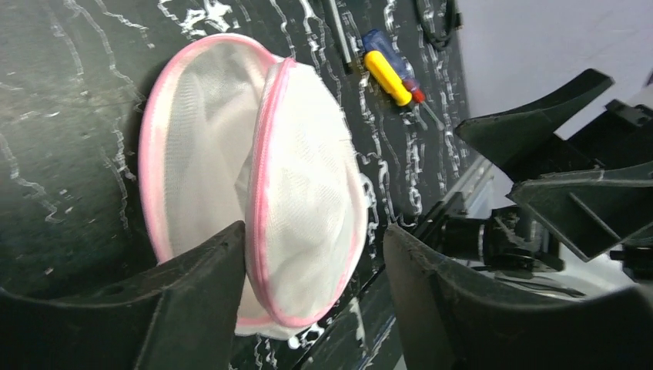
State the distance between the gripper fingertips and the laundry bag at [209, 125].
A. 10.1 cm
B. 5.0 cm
A. 10.1 cm
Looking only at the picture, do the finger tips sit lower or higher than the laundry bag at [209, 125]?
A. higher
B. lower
B. lower
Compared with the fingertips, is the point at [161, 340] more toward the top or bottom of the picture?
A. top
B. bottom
B. bottom
